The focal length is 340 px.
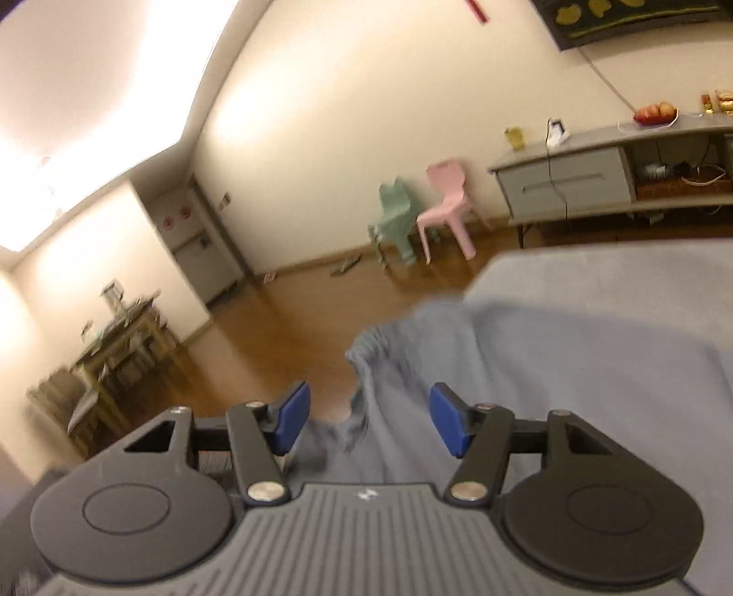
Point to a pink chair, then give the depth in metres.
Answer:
[446,201], 2.058 metres

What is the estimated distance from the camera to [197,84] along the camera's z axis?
2.426 metres

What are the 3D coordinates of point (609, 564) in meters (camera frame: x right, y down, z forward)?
(0.040, 0.041, 0.034)

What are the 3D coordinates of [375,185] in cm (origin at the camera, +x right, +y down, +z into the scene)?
(6.5, -98.1, 248.9)

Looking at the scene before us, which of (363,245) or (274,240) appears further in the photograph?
(274,240)

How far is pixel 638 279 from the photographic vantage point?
0.336 metres

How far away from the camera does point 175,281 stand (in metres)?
3.431

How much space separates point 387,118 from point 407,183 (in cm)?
49.0

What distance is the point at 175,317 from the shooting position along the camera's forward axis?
344.5 centimetres

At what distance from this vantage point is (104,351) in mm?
2104

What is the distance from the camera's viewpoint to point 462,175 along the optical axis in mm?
1950

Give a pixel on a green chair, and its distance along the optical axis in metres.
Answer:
[393, 220], 2.227 metres

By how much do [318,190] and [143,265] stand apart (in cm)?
209.7

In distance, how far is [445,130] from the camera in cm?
184.0

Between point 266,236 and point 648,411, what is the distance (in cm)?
431.5

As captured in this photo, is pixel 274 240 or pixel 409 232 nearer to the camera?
pixel 409 232

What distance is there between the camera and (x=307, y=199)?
309.1cm

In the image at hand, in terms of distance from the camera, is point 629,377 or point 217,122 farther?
point 217,122

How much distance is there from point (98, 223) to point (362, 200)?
2.845 m
